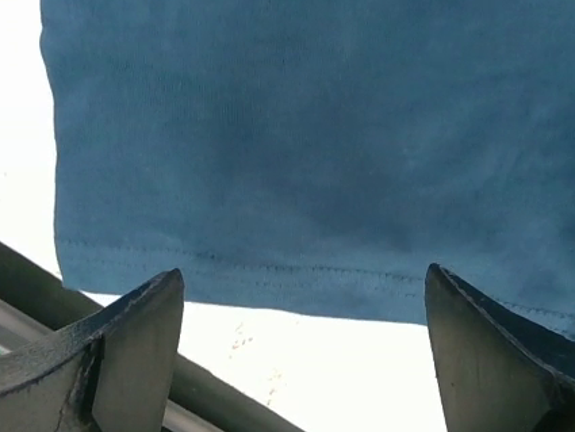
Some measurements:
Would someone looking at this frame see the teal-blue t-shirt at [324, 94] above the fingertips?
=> Yes.
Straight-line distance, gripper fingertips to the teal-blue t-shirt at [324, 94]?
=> Around 5.4 centimeters, I'd say.
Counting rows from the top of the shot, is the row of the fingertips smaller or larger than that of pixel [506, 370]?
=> The row number is smaller for the fingertips.
